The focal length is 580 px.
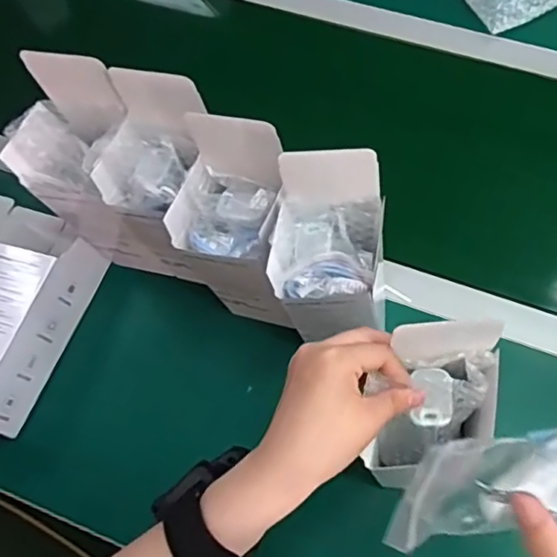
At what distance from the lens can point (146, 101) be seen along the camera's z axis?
0.463 metres

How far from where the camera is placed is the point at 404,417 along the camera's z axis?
39.5 cm

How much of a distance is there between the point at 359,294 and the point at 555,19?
0.508 m

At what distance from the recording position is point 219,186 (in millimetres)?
483

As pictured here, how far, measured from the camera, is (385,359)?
36.1 centimetres

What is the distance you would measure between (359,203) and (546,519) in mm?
255

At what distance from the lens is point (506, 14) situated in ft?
2.206

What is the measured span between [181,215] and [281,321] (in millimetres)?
156

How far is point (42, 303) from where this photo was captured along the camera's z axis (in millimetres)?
592

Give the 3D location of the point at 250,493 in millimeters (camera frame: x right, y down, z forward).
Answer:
(-13, 120, 341)

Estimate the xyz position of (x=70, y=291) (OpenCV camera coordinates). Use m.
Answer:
(-0.203, 0.011, 0.624)

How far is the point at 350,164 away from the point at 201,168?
0.427ft

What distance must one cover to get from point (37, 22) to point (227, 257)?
0.978 metres

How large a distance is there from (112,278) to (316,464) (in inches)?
15.39

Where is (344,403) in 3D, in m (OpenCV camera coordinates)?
(0.040, 0.071, 0.336)

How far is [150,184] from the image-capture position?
483 mm

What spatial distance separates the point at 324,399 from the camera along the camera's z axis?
1.105ft

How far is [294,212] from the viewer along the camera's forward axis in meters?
0.443
